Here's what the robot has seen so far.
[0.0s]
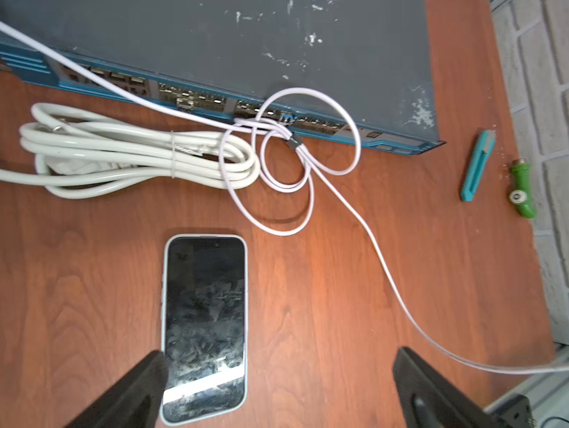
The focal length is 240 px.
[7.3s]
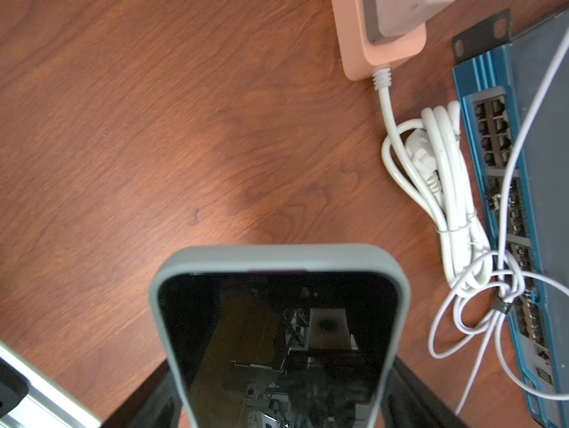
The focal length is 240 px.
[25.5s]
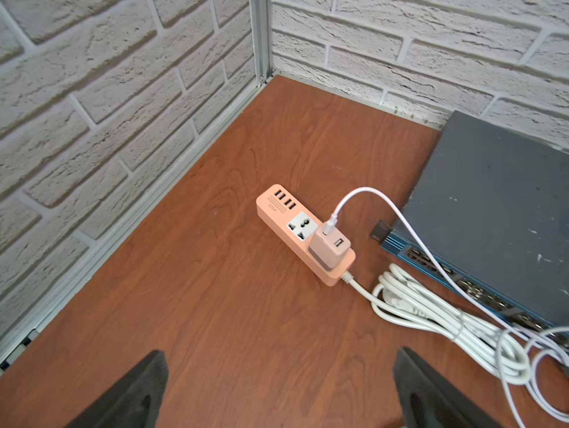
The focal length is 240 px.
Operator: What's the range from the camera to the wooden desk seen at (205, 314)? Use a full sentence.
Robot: The depth of the wooden desk seen at (205, 314) is 306 millimeters.
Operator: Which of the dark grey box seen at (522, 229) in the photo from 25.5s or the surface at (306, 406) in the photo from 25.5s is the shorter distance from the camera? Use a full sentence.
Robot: Comparing how far the dark grey box seen at (522, 229) in the photo from 25.5s and the surface at (306, 406) in the photo from 25.5s are from the camera, the nearer is the surface at (306, 406) in the photo from 25.5s.
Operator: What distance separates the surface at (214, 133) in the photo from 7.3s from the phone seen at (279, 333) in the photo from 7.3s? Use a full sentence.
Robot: The Euclidean distance from the surface at (214, 133) in the photo from 7.3s to the phone seen at (279, 333) in the photo from 7.3s measures 149 millimeters.
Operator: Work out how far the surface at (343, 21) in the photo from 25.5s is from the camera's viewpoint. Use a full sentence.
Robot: The surface at (343, 21) in the photo from 25.5s has a depth from the camera of 468 millimeters.
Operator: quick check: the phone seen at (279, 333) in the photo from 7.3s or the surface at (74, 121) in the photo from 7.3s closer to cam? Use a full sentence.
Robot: Of the phone seen at (279, 333) in the photo from 7.3s and the surface at (74, 121) in the photo from 7.3s, nearest the camera position is the phone seen at (279, 333) in the photo from 7.3s.
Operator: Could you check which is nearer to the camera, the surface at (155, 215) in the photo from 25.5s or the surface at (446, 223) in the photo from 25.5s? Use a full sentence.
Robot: Comparing how far the surface at (155, 215) in the photo from 25.5s and the surface at (446, 223) in the photo from 25.5s are from the camera, the nearer is the surface at (446, 223) in the photo from 25.5s.
